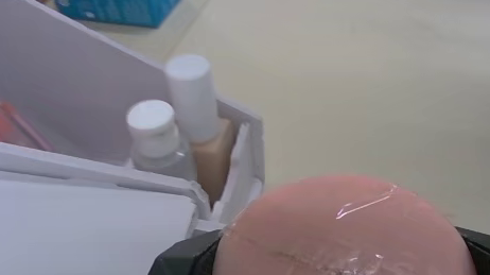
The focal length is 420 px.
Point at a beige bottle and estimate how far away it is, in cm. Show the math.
Position in the image: (210, 135)
Edge pixels: (180, 55), (225, 179)
Size in the image = sqrt((225 - 180)**2 + (179 - 55)**2) = 132 px
Physical size ~ 7.7 cm
Depth = focal length * physical size / size in the image = 420 * 7.7 / 132 = 24.5 cm
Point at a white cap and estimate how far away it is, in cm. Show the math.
Position in the image: (189, 71)
Edge pixels: (185, 55), (204, 141)
Size in the image = sqrt((204 - 185)**2 + (141 - 55)**2) = 88 px
Physical size ~ 4.9 cm
Depth = focal length * physical size / size in the image = 420 * 4.9 / 88 = 23.4 cm
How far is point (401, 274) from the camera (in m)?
0.083
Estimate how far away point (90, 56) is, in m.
0.250
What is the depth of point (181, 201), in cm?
16.4
